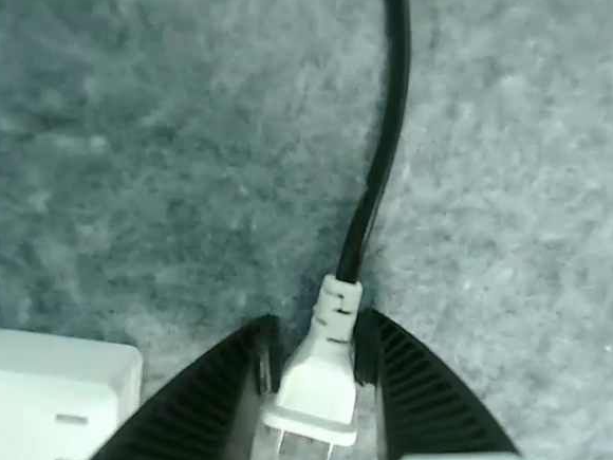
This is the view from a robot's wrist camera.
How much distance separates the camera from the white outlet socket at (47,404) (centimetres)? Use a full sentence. Seen from the camera, the white outlet socket at (47,404) lies at a depth of 10.6 centimetres.
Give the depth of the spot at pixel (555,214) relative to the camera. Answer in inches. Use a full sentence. Along the camera's viewing axis, the spot at pixel (555,214) is 4.4 inches out.
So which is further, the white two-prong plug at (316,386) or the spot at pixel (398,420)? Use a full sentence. Ranking the white two-prong plug at (316,386) and the spot at pixel (398,420) by depth, the farther comes out as the white two-prong plug at (316,386).
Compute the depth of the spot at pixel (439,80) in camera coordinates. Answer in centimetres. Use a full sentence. Relative to the camera, the spot at pixel (439,80) sits at a depth of 10.5 centimetres.
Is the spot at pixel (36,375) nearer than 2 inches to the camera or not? nope
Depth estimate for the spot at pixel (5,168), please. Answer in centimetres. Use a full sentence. The spot at pixel (5,168) is at a depth of 11.2 centimetres.
